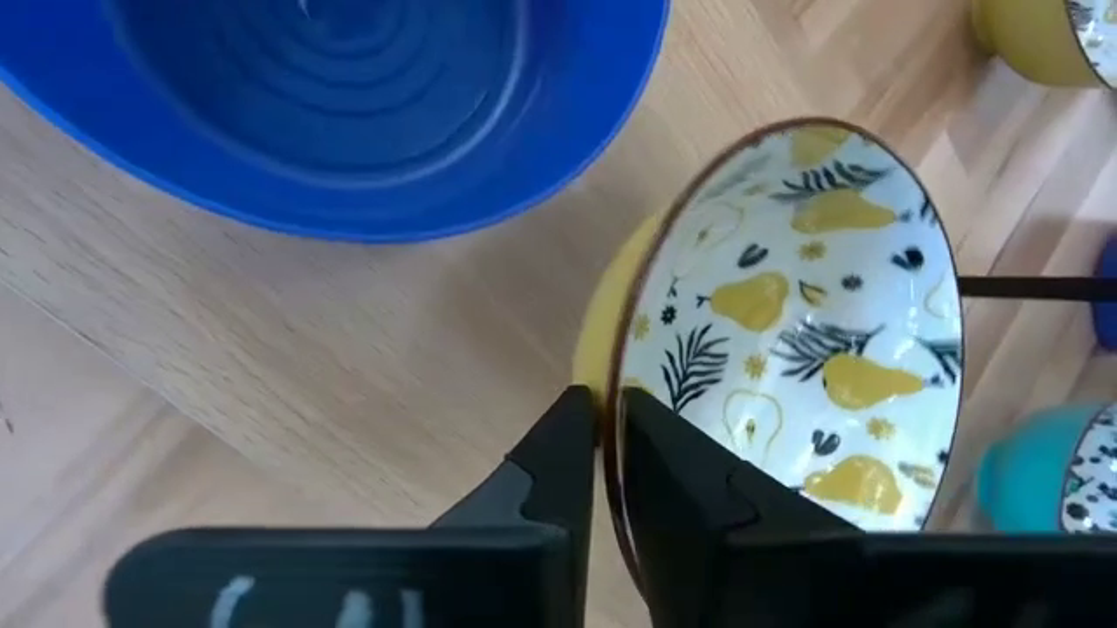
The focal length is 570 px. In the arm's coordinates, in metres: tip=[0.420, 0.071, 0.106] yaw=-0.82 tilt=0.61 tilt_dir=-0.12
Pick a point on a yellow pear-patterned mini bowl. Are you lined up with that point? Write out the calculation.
Yellow pear-patterned mini bowl: pixel (777, 290)
Going straight down, the gripper lands at: (503, 391)
Offset right in the image ≈ 0.080 m
Offset up in the image ≈ 0.030 m
Image right, in the arm's axes = (cos(yaw), sin(yaw)) = (cos(-0.82), sin(-0.82)) = (0.682, -0.731)
Image up, in the arm's axes = (-sin(yaw), cos(yaw)) = (0.731, 0.682)
Move = offset right × image right + offset up × image up = 0.080 × (0.682, -0.731) + 0.030 × (0.731, 0.682) = (0.076, -0.038) m
Goal = tip + move = (0.420, 0.071) + (0.076, -0.038) = (0.496, 0.033) m
Distance to move = √(0.076² + (-0.038)²) = 0.085 m
Lined up (within 0.02 m)? 0.085 ≥ 0.02, so no
